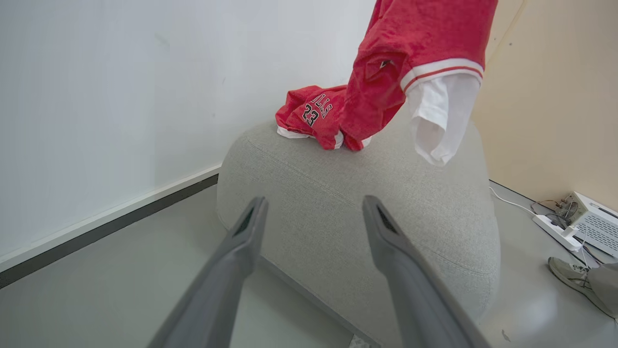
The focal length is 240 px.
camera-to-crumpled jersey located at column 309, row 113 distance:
16.7 inches
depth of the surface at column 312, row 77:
39.1 inches
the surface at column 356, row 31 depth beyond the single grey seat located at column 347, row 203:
28.7 inches
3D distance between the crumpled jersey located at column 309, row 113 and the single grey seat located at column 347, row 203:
6.9 inches
